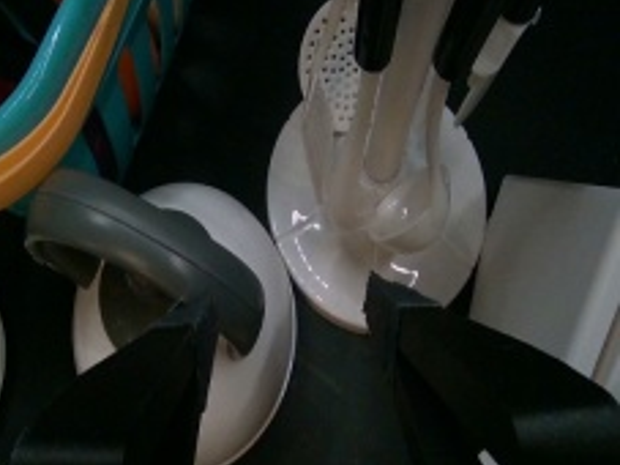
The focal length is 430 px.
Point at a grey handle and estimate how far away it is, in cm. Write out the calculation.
Location: (77, 220)
Edge pixels: (31, 208), (264, 303)
Apparent span = √((264 - 31)² + (303 - 208)²) = 252 px
Physical span ≈ 9.3 cm
Distance from the camera = focal length × physical span / apparent span = 430 × 9.3 / 252 = 15.9 cm
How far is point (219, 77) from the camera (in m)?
0.311
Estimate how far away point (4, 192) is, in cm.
16.0
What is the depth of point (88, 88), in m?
0.176
